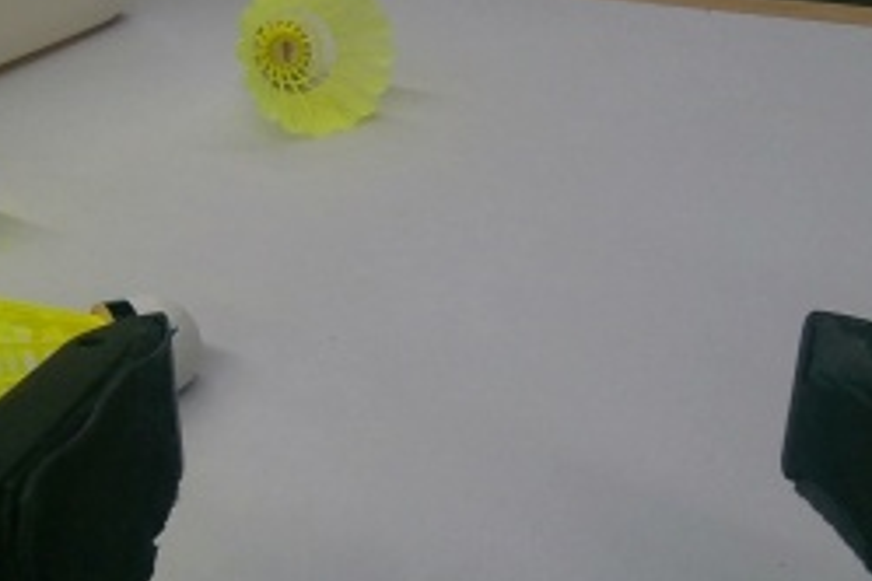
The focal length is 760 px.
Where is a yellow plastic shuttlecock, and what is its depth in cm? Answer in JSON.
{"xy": [316, 57], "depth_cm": 31.2}
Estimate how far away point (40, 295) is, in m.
0.235
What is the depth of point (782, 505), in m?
0.163
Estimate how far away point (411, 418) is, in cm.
18.8
